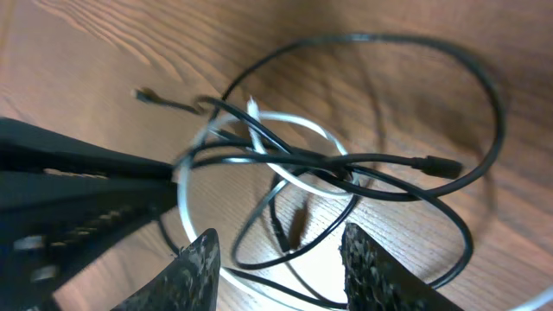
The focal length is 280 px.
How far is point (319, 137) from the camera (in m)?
0.22
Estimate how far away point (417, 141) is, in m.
0.19
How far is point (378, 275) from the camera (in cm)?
7.0
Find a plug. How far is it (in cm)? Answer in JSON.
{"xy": [436, 167], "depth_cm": 17.9}
